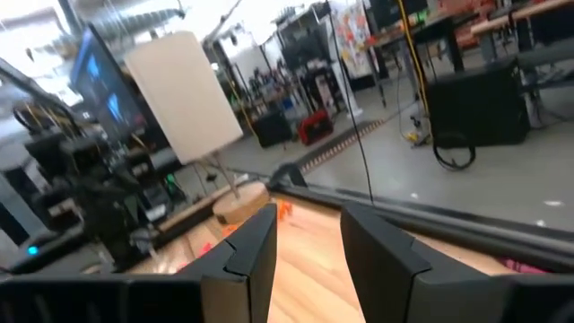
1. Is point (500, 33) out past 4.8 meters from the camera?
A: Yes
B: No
B
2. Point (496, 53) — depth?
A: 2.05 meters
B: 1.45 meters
A
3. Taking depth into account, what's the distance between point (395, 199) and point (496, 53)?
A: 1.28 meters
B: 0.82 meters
A
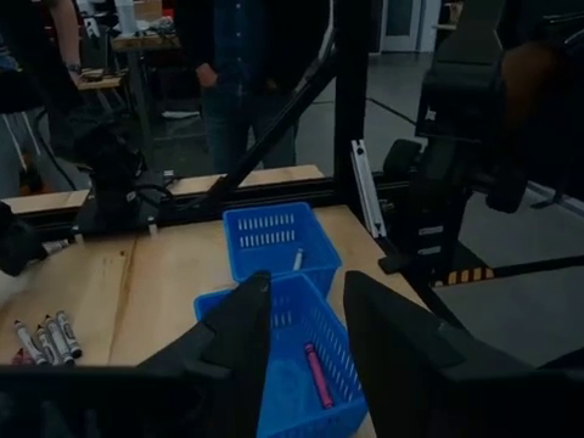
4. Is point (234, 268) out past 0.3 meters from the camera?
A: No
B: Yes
B
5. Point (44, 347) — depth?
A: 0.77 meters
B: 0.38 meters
B
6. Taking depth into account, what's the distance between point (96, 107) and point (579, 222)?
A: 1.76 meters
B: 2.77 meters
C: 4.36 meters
B
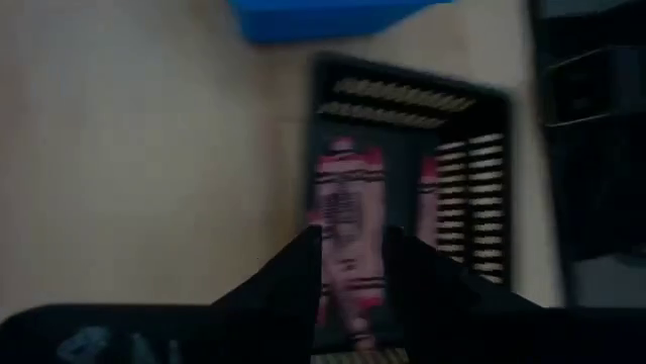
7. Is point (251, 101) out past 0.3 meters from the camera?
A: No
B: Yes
A
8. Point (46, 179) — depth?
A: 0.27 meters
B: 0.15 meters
B
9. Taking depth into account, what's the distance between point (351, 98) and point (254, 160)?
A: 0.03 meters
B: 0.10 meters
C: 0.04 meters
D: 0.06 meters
D
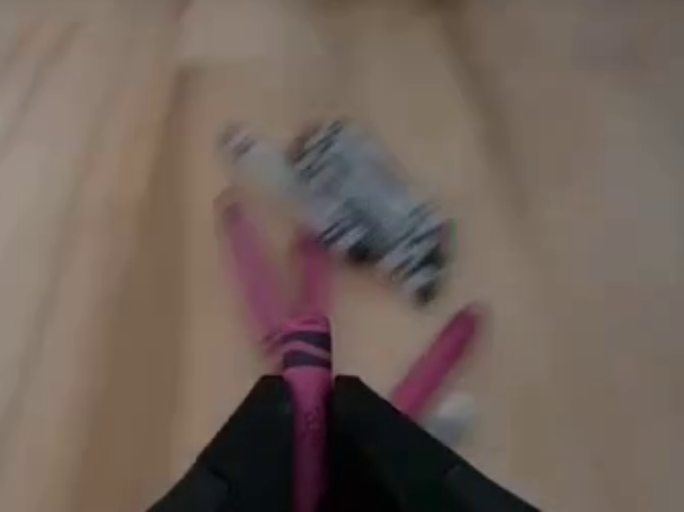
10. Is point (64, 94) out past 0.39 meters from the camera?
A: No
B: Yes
A
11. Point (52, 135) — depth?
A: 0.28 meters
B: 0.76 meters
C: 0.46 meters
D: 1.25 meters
A
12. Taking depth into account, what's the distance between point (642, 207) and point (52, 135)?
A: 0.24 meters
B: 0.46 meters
A
